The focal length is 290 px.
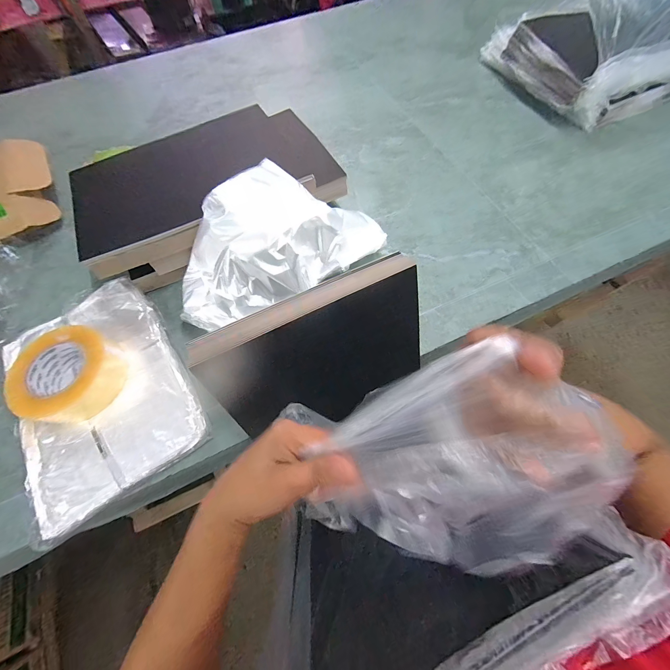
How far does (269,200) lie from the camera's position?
0.427 meters

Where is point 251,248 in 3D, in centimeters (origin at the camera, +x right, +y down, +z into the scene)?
(-12.0, -12.4, 41.3)

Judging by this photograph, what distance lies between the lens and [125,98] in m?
0.890

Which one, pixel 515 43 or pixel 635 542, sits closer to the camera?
pixel 635 542

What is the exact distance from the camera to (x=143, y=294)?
0.507 m

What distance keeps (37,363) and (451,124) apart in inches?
36.88

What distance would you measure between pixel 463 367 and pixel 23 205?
84.7cm

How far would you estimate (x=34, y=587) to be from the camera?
3.257 feet

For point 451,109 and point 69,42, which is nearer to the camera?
point 451,109

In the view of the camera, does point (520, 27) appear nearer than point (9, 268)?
No

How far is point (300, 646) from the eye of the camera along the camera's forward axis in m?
0.234

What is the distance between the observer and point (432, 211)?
23.24 inches

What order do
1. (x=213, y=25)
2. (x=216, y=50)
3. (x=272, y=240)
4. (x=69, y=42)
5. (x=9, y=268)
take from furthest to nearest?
(x=213, y=25)
(x=69, y=42)
(x=216, y=50)
(x=9, y=268)
(x=272, y=240)

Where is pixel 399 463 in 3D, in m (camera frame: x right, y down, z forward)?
(0.041, 0.081, 0.181)

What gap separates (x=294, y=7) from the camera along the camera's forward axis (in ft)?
5.180

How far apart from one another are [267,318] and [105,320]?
14.50 inches

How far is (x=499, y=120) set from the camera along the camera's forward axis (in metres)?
0.687

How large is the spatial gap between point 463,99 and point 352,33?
1.486 feet

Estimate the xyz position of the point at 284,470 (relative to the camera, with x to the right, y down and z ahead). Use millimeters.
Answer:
(-37, 99, 212)

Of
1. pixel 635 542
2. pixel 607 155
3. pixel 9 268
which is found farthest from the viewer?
pixel 607 155

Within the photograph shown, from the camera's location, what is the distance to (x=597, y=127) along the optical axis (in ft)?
2.146

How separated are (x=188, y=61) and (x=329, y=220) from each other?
0.992 m
